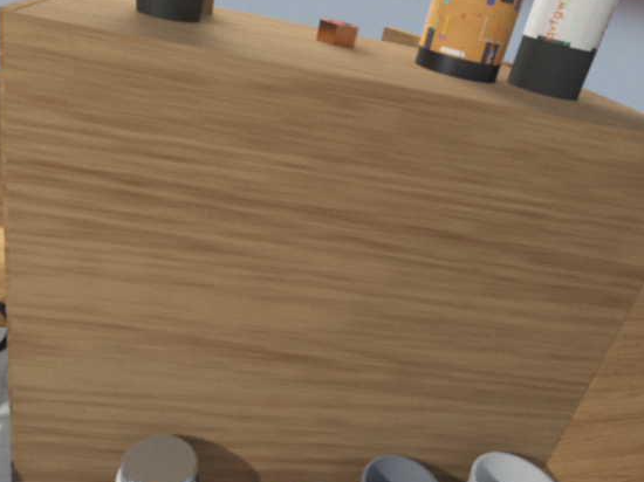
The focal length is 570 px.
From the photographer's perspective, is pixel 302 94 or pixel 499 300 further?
pixel 499 300

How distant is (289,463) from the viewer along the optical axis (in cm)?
51.3

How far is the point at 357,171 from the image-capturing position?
0.390m

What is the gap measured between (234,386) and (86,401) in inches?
4.62

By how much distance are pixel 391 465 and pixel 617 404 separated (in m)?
1.984

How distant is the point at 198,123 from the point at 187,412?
0.243 meters

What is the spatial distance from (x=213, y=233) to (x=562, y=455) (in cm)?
180.9

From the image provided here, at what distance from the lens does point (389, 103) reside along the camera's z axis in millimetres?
371

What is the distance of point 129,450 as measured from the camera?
17.21 inches

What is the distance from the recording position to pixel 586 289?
0.463 meters

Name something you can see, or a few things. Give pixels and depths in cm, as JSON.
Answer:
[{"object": "jar", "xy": [157, 480], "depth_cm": 42.0}, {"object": "nut", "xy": [337, 33], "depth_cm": 46.9}]

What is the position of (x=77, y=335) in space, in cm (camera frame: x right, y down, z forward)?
(-18.1, 7.0, 42.2)

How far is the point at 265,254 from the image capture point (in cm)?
41.0

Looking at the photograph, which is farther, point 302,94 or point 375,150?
point 375,150

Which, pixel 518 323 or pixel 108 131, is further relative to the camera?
pixel 518 323

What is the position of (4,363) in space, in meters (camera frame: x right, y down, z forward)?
(-0.351, 0.135, 0.627)

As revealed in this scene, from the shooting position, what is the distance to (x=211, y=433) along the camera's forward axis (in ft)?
1.587

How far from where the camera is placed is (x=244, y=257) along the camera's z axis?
410mm
